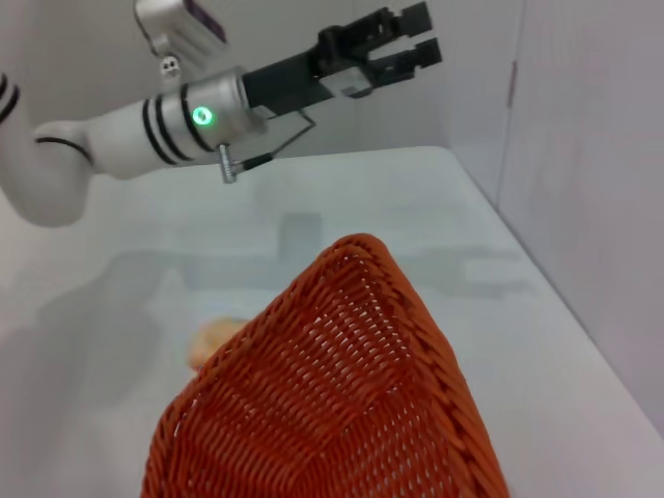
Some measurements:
the spot at pixel (538, 450) depth estimate = 16.9 inches
distance from camera to the spot at pixel (155, 180) = 30.9 inches
nearest pick (the spot at pixel (232, 22), the spot at pixel (558, 73)) = The spot at pixel (558, 73)
depth reading for the spot at pixel (60, 462) = 17.0 inches
true distance the spot at pixel (155, 180) to the spot at pixel (205, 248) = 7.1 inches
the spot at pixel (406, 208) depth value = 28.0 inches
dist the spot at pixel (538, 450) to the spot at pixel (60, 462) = 12.8 inches
the spot at pixel (205, 248) depth value = 25.7 inches
